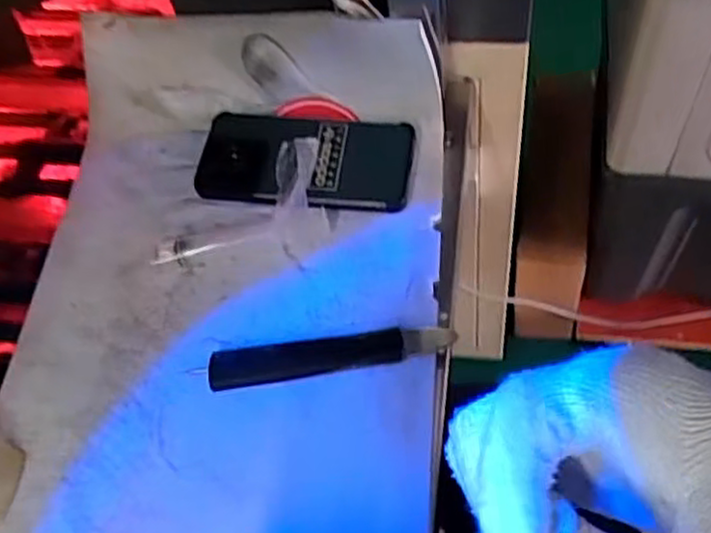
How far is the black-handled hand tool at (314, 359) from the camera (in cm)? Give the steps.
Opposite edges: (206, 373), (454, 338)
Actual size across the line of sight ~ 17.3 cm
Apparent size = sqrt((454 - 206)**2 + (373 - 338)**2) = 250 px
Focal length ~ 740 px
Distance from the camera = focal length * actual size / apparent size = 740 * 17.3 / 250 = 51.2 cm
